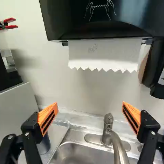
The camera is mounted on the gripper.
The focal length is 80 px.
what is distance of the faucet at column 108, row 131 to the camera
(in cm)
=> Around 34.9 cm
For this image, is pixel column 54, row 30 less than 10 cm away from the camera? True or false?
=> False
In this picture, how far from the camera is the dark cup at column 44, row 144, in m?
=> Around 0.407 m
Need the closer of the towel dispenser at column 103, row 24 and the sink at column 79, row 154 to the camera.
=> The towel dispenser
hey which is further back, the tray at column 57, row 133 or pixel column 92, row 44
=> The tray at column 57, row 133
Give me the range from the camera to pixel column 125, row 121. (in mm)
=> Around 466 mm
